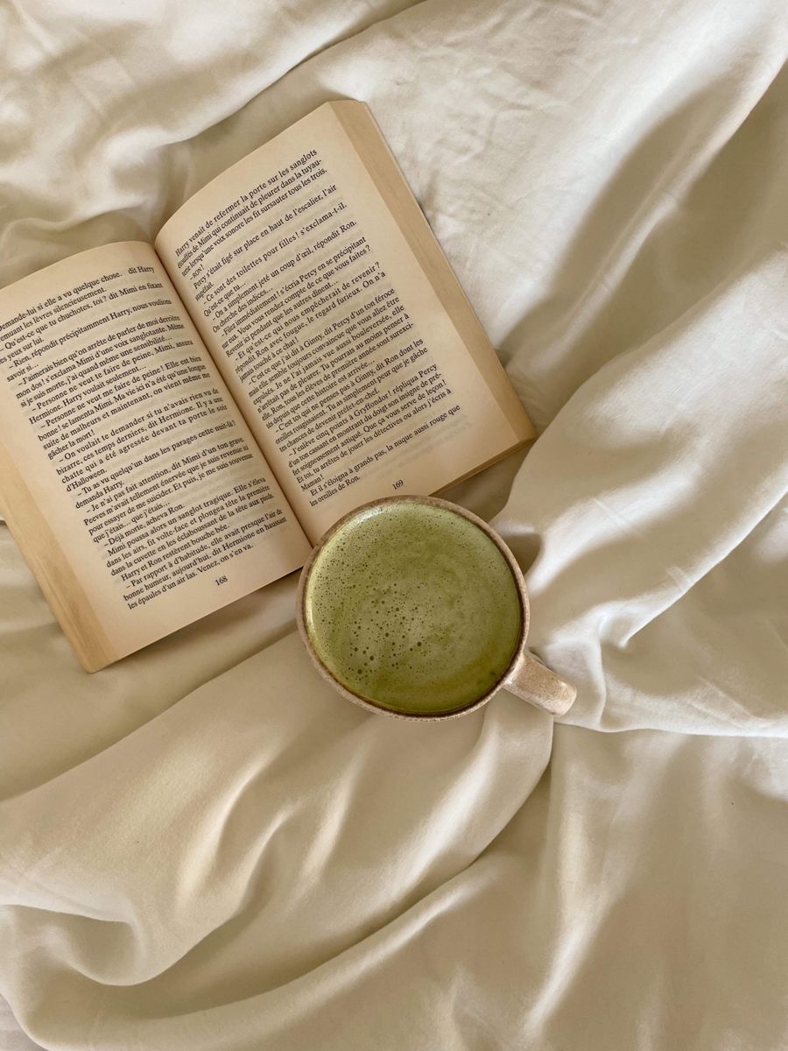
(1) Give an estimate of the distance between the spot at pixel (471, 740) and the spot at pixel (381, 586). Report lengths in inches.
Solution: 3
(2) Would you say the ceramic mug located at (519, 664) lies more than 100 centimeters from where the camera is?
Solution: nope
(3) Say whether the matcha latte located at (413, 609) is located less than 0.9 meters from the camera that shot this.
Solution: yep
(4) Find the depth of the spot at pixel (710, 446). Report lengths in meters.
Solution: 0.51
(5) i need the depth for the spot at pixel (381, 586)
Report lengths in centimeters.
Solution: 52
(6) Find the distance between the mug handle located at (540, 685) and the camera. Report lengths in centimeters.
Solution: 50
